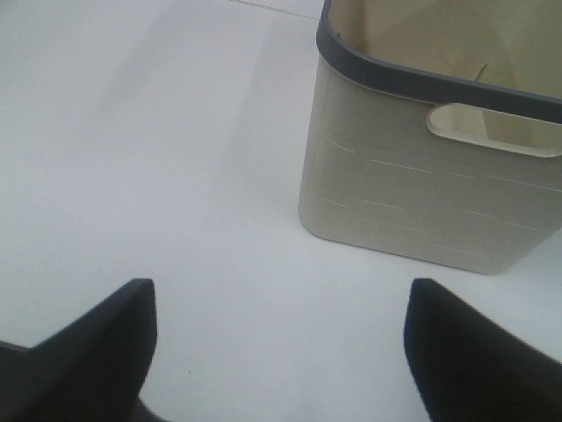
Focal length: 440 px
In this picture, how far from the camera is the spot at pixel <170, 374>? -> 34.5 cm
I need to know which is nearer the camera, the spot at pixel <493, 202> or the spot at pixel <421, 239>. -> the spot at pixel <493, 202>
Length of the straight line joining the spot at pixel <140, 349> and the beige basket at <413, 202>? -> 29.8 cm
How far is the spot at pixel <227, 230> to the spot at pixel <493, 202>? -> 23.7 cm
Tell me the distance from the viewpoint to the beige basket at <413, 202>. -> 36.6 cm
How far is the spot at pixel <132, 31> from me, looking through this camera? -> 61.7 cm
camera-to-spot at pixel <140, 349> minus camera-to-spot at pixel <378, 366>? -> -26.1 cm
